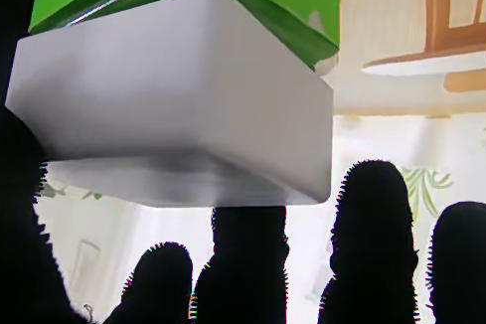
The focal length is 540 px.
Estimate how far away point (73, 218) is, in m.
1.113
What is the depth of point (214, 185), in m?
0.114
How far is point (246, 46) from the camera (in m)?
0.101
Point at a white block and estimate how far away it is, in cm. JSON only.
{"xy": [177, 110], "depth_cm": 9.3}
